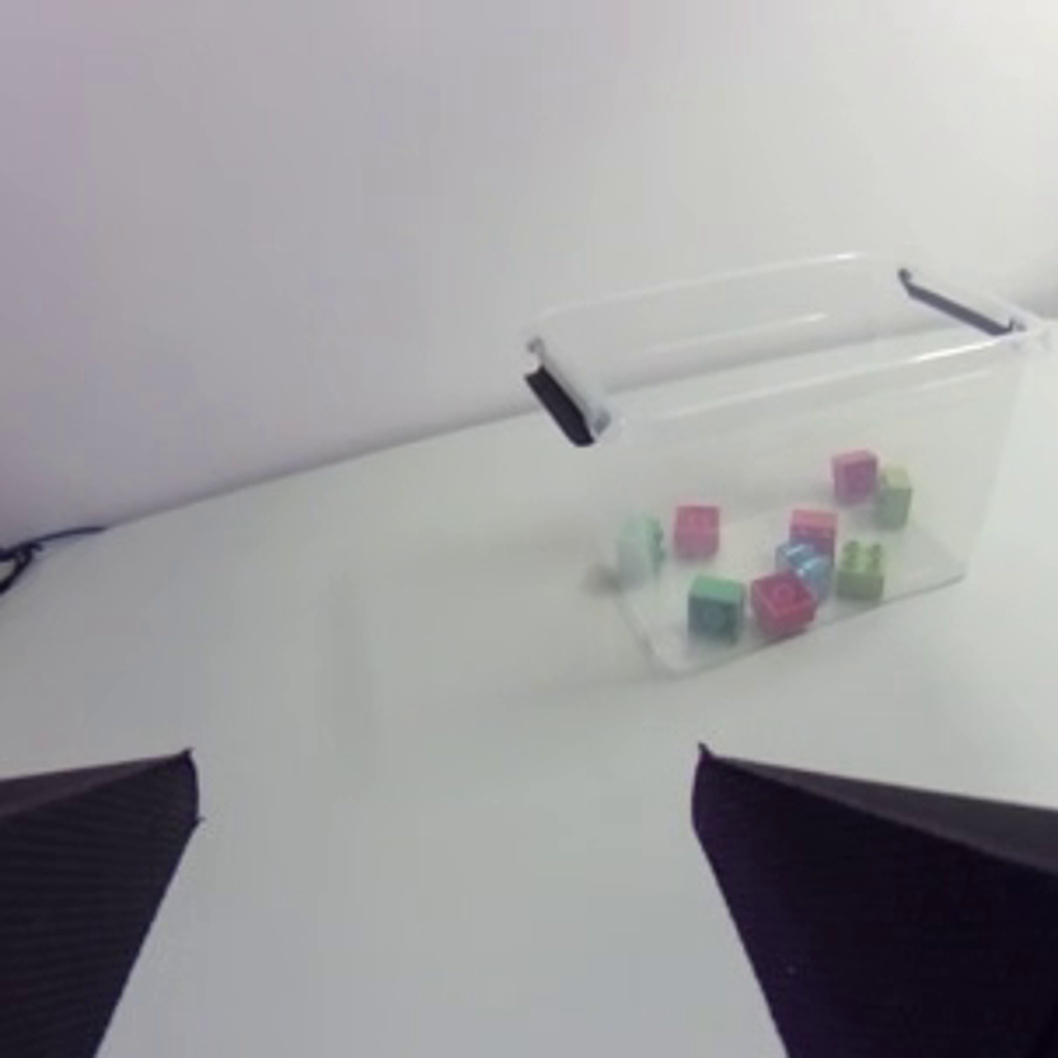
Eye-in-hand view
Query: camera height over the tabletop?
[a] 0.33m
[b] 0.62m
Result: a
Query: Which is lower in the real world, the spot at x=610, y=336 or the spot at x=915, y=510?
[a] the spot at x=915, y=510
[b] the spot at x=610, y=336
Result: a
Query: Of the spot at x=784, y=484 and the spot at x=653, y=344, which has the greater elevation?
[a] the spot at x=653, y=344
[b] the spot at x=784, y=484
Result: a
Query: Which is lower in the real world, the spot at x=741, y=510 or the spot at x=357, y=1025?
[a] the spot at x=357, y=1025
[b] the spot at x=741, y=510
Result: a
